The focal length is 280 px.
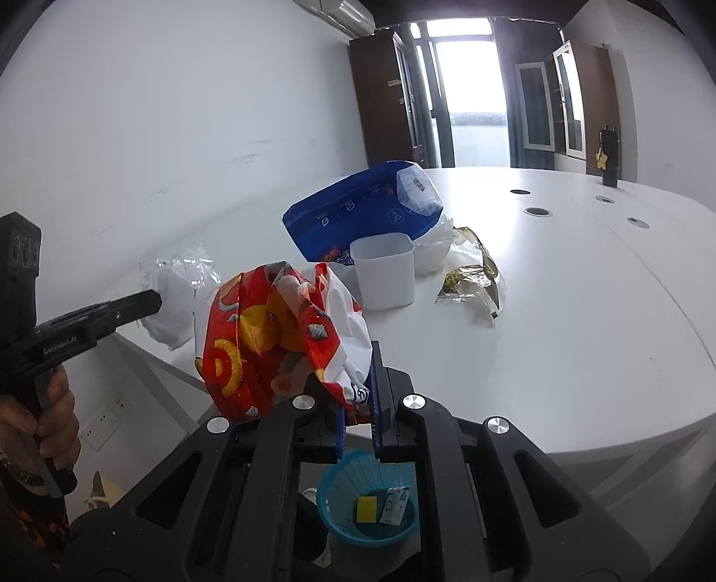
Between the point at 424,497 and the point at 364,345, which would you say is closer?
the point at 424,497

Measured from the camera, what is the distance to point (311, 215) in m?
0.286

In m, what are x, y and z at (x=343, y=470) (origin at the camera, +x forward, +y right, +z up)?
(0.580, -0.034, -0.468)

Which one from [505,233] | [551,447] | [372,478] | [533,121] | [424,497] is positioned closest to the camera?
[424,497]

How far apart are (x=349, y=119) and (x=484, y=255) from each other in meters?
2.286

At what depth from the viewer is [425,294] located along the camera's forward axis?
28.9cm

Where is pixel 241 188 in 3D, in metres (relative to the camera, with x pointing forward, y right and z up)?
(1.123, -0.527, 0.437)

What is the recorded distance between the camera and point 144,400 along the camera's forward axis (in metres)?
0.701

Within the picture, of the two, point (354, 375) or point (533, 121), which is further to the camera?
point (533, 121)

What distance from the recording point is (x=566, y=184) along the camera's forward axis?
66.8 cm

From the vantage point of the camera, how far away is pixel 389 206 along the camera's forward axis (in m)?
0.283

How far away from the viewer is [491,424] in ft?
0.218

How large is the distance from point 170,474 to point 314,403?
5.1cm

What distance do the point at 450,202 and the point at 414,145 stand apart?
2.109 meters

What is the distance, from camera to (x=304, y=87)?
1435 mm

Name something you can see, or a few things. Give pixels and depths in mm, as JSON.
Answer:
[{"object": "green-gold wrapper", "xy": [474, 277], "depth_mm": 290}, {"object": "white square cup", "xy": [382, 271], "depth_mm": 252}, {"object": "blue bag", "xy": [358, 211], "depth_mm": 288}, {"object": "blue basket", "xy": [366, 502], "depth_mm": 624}]

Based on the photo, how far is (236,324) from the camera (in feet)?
0.370

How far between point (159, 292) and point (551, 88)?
3.256m
